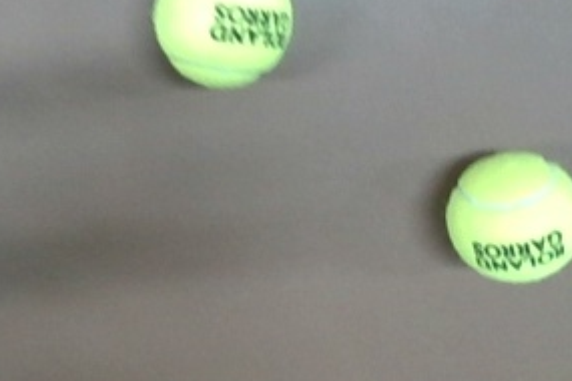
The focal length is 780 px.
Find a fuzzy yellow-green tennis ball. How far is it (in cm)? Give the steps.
Pixel: (223, 5)
Edges: (153, 17), (292, 17)
Span in the image = 292 - 153 = 139 px
Real span ~ 6.6 cm
Distance = focal length * real span / span in the image = 780 * 6.6 / 139 = 37.0 cm
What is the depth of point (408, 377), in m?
0.460
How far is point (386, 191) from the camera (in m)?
0.436
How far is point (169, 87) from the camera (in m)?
0.424
